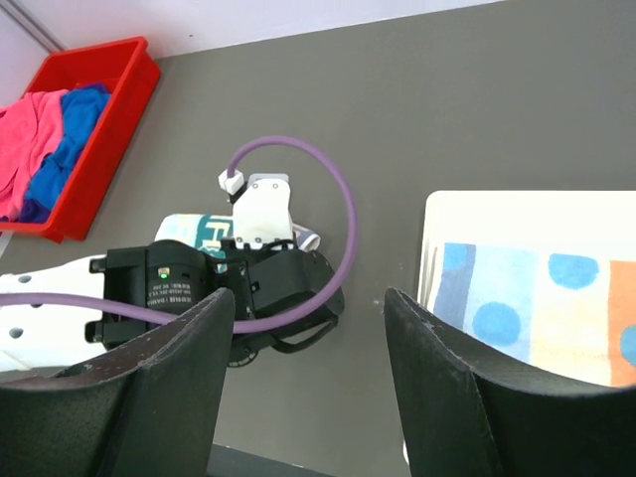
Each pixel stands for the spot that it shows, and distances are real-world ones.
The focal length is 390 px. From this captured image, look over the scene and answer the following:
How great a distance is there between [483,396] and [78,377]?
0.226 feet

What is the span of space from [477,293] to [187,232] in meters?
0.407

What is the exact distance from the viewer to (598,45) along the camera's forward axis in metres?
0.525

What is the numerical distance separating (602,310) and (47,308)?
17.71 inches

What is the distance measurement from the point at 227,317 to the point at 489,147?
18.87 inches

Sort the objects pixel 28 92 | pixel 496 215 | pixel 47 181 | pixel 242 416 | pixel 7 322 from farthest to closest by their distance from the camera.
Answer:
pixel 28 92, pixel 47 181, pixel 242 416, pixel 496 215, pixel 7 322

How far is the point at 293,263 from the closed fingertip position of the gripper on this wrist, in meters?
0.133

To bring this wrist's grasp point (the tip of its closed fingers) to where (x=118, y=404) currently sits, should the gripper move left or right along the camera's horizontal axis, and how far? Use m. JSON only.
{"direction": "left", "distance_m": 0.028}

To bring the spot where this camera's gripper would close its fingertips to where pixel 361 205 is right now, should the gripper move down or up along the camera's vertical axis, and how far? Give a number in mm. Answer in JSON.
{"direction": "up", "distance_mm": 70}

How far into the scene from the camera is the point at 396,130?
569 mm

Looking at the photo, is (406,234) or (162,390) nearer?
(162,390)

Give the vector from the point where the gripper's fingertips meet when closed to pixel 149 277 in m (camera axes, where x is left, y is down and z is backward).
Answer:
(0.106, 0.003, -0.105)

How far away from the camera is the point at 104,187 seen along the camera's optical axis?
0.713 metres

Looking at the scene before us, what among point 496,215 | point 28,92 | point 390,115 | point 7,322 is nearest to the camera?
point 7,322

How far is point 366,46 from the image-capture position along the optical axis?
668mm

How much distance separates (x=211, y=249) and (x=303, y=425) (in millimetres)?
264

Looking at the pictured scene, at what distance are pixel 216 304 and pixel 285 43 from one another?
2.427ft

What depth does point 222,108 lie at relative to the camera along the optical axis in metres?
0.717

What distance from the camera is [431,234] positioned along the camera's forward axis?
44.0 cm

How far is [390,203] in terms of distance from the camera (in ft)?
1.711

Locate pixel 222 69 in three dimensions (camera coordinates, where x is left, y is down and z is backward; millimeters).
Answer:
(191, -344, -770)

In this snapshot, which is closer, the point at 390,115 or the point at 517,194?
the point at 517,194

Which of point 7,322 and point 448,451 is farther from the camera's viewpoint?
point 7,322

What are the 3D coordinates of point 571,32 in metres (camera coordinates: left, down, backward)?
(-0.362, -0.298, -0.548)

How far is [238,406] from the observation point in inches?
18.53

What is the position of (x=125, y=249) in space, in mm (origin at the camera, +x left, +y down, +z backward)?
(130, 5, -261)

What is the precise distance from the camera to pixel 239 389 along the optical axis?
48.0 centimetres
